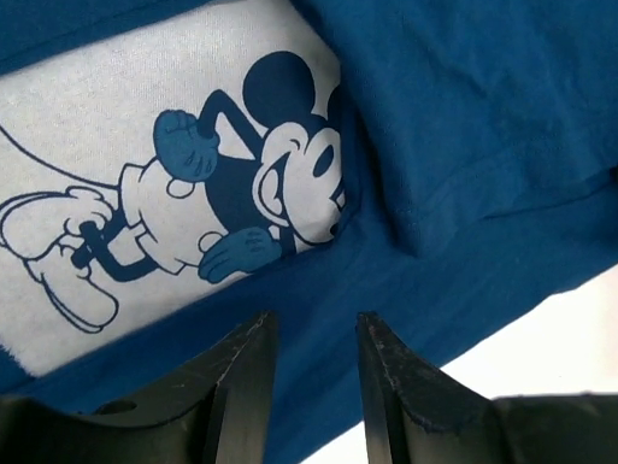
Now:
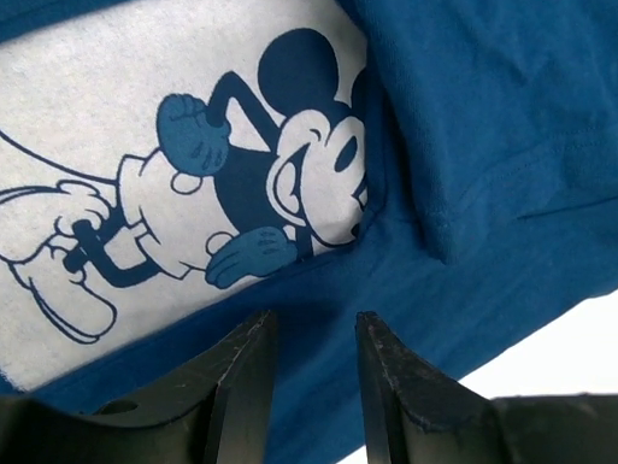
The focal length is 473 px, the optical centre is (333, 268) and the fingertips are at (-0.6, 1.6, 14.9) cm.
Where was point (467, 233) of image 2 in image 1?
[435, 231]
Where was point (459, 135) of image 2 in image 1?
[425, 143]
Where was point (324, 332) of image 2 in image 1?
[307, 322]
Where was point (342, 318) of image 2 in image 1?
[323, 309]
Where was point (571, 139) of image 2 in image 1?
[531, 145]
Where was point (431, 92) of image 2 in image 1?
[396, 105]
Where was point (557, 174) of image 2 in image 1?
[519, 177]
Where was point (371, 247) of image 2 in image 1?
[348, 244]
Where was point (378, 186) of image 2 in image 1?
[354, 189]
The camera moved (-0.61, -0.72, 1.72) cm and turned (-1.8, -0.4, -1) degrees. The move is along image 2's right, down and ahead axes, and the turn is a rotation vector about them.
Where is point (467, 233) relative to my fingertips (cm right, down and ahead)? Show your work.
Match in image 1: (435, 231)
Lens distortion: small
With the camera's turn undone = (435, 231) rotated by (1.8, 0.4, 1) degrees = (440, 218)
Shift in x = 440 − 467 = -27 px
Pixels from centre = 440 − 333 = 107 px
Depth = (focal length × move right − pixels from centre × move ahead) / shift = (473 × (-0.61) − 107 × 1.72) / (-27) = (-288.53 − 184.04) / (-27) = -472.57 / (-27) = 17.5 cm
Right of the camera = (x − centre x) × depth / focal length = (467 − 333) × 17.5 / 473 = 5.0 cm
Down from the camera = (y − centre y) × depth / focal length = (233 − 268) × 17.5 / 473 = -1.3 cm
From the fingertips = (right, down, depth) − fingertips = (5.0, -1.3, 17.5) − (-0.6, 1.6, 14.9) = (5.6, -2.9, 2.6) cm
Between the fingers? no
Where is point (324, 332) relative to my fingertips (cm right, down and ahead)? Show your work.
Match in image 1: (307, 322)
Lens distortion: small
With the camera's turn undone = (307, 322) rotated by (1.8, 0.4, 1) degrees = (310, 307)
Shift in y = 307 − 332 = -25 px
Pixels from centre = 307 − 268 = 39 px
Depth = (focal length × move down − pixels from centre × move ahead) / shift = (473 × (-0.72) − 39 × 1.72) / (-25) = (-340.56 − 67.08) / (-25) = -407.64 / (-25) = 16.3 cm
Right of the camera = (x − centre x) × depth / focal length = (324 − 333) × 16.3 / 473 = -0.3 cm
Down from the camera = (y − centre y) × depth / focal length = (332 − 268) × 16.3 / 473 = 2.2 cm
From the fingertips = (right, down, depth) − fingertips = (-0.3, 2.2, 16.3) − (-0.6, 1.6, 14.9) = (0.3, 0.6, 1.4) cm
Between the fingers? maybe
